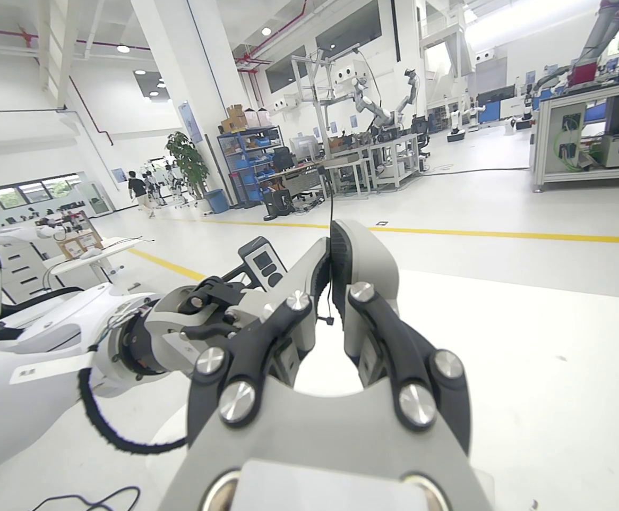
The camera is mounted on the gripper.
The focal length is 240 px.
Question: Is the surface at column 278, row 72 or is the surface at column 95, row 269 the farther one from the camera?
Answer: the surface at column 278, row 72

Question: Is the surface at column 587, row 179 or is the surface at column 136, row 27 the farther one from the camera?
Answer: the surface at column 136, row 27

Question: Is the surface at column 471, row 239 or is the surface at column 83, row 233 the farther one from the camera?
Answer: the surface at column 83, row 233

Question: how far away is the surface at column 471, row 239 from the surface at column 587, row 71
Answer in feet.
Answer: It comes to 6.8 feet.

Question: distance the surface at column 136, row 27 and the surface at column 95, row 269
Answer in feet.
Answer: Roughly 19.1 feet.

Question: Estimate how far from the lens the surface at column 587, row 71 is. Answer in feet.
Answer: I'd estimate 6.2 feet.

